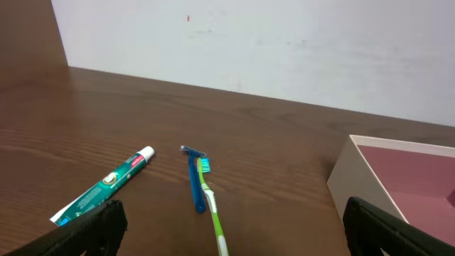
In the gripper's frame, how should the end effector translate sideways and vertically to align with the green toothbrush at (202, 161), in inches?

1.6 in left, 5.1 in down

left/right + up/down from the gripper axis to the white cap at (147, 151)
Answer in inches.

4.8 in left, 4.4 in down

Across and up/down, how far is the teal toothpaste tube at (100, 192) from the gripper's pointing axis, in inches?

6.2 in left, 4.8 in down

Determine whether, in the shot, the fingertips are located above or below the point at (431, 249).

above

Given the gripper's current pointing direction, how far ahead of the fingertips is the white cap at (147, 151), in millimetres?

224 mm

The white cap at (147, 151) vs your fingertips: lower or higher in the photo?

higher

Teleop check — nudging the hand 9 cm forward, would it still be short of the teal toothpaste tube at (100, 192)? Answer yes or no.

yes

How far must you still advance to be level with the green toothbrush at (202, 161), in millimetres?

228 mm

